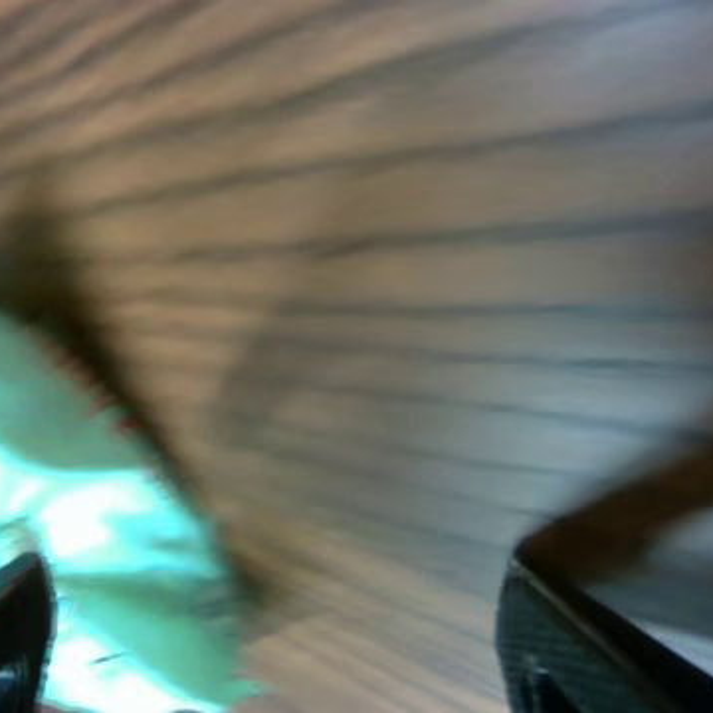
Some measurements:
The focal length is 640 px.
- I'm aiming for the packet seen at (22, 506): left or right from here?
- left
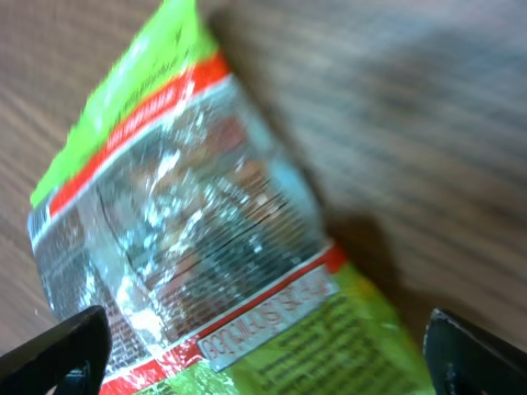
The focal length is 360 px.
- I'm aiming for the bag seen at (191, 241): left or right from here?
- left
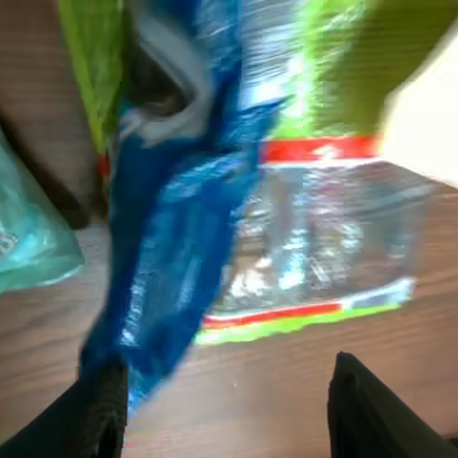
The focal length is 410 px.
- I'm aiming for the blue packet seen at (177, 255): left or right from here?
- left
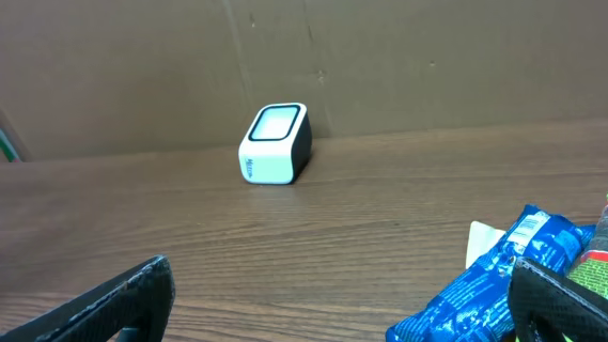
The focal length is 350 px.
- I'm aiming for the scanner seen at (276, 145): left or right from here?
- left
